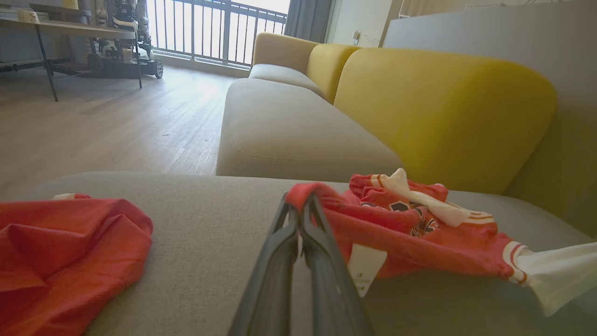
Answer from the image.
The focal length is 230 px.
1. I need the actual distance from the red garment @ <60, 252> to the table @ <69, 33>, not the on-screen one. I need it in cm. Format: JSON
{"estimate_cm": 191.7}
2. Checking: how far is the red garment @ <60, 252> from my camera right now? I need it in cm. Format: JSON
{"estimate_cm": 17.0}
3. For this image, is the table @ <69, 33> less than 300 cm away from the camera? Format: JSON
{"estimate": true}
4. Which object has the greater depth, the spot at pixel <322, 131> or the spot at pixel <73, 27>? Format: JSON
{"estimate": "spot at pixel <73, 27>"}
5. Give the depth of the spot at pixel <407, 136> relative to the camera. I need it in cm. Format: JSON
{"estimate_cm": 77.9}
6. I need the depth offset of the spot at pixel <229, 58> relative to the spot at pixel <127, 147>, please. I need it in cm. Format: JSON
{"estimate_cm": 199.4}
